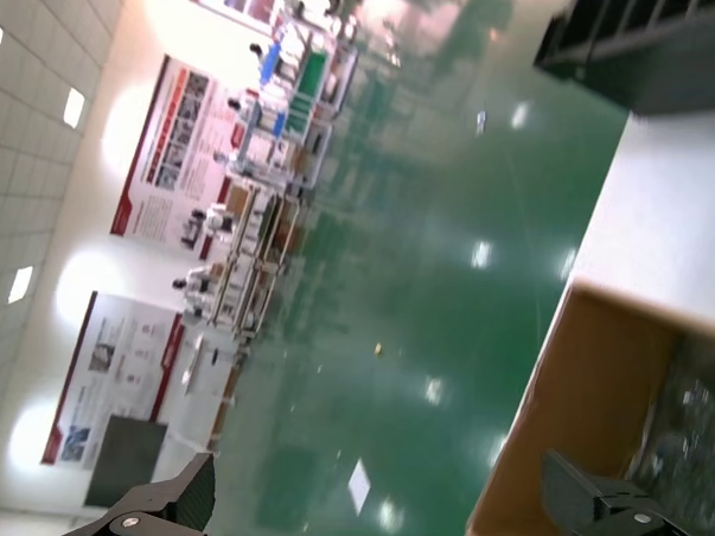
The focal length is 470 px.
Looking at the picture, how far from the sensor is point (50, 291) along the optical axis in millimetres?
6492

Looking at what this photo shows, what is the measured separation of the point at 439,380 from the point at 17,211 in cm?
555.8

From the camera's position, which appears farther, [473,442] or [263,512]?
[263,512]

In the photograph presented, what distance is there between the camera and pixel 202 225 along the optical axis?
22.355 ft

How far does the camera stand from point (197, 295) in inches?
257.11

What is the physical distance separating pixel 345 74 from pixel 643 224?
620.6cm

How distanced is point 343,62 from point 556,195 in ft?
16.696

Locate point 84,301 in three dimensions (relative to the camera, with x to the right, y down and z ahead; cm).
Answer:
(-387.5, 48.1, 659.2)

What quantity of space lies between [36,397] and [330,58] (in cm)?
626.1

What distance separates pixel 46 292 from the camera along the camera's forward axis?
6.486 m

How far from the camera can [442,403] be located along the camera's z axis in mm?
2073

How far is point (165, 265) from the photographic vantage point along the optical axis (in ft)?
22.269

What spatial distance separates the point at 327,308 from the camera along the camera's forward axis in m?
4.187

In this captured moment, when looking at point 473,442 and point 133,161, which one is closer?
point 473,442

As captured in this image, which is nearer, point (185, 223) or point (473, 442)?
point (473, 442)

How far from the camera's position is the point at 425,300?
2.541 metres

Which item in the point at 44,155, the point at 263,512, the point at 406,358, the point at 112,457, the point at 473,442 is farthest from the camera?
the point at 112,457

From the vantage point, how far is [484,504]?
15.57 inches

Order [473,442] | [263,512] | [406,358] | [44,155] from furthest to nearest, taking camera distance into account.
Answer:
[44,155]
[263,512]
[406,358]
[473,442]

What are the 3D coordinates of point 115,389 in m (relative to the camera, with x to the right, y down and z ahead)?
(-3.383, 1.701, 6.483)

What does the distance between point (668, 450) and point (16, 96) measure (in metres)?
6.032

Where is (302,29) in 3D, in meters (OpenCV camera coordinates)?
(-0.698, -3.065, 5.951)

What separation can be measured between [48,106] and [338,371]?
4665mm
